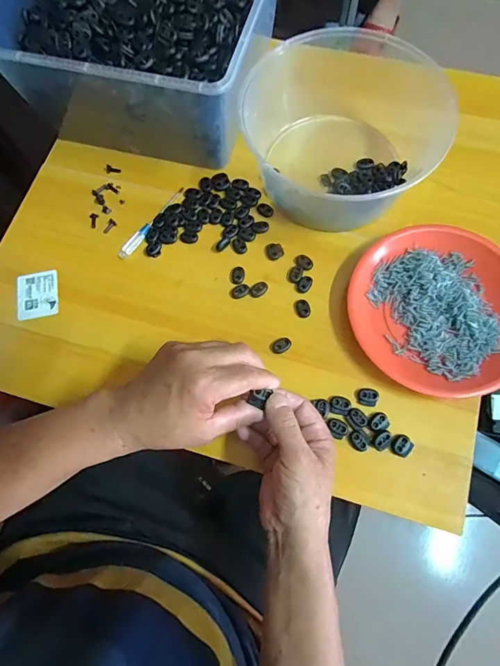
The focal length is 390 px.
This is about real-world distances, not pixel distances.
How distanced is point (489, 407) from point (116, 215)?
2.110 feet

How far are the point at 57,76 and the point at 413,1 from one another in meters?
1.858

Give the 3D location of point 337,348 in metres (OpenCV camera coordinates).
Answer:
(0.098, 0.017, 0.440)

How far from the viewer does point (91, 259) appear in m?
0.485

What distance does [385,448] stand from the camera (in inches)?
15.94

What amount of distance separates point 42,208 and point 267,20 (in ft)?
1.273

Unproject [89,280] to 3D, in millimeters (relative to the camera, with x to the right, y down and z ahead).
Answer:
(-195, -63, 477)

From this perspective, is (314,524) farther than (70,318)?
No

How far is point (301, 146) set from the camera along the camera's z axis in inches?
20.90

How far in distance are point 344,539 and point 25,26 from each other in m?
0.769

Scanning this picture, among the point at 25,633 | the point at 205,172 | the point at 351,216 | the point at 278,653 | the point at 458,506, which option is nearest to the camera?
the point at 25,633

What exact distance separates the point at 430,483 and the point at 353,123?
46.0 centimetres

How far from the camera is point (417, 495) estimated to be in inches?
15.59

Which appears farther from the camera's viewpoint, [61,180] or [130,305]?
[61,180]

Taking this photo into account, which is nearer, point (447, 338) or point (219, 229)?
point (447, 338)

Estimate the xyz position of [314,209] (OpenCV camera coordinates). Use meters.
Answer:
(0.074, -0.143, 0.455)

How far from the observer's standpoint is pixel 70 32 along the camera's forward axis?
0.444 meters

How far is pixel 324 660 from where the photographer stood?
301mm

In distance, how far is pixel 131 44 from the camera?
0.446m

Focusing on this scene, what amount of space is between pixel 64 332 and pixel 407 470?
1.336 ft

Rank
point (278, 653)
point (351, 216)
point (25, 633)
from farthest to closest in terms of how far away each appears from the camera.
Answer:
point (351, 216)
point (278, 653)
point (25, 633)

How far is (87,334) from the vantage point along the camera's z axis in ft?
1.493

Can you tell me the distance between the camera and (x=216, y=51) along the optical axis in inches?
17.50
